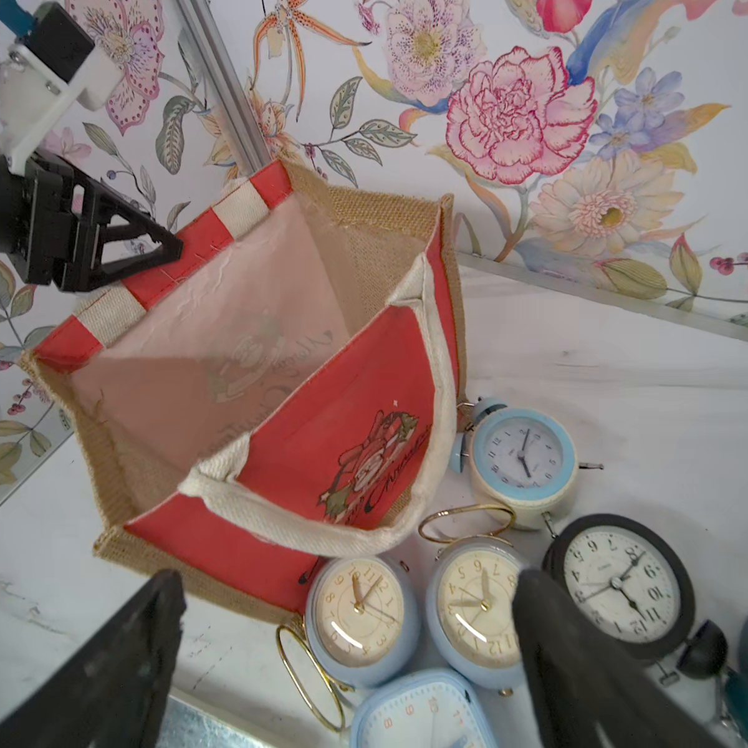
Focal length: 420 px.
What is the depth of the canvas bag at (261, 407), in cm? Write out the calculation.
Real span ≈ 22.7 cm
Opposite edges: (105, 526), (454, 261)
Span in the image = √((454 - 105)² + (526 - 261)²) = 438 px
Distance from the camera = focal length × real span / span in the image = 420 × 22.7 / 438 = 21.8 cm
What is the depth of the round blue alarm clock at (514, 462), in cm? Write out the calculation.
Real span ≈ 7.9 cm
Opposite edges: (488, 495), (552, 418)
Span in the image = √((552 - 488)² + (495 - 418)²) = 100 px
Distance from the camera = focal length × real span / span in the image = 420 × 7.9 / 100 = 33.2 cm
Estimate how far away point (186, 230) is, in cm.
32.3
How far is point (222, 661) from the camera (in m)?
0.36
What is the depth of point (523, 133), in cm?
42.9
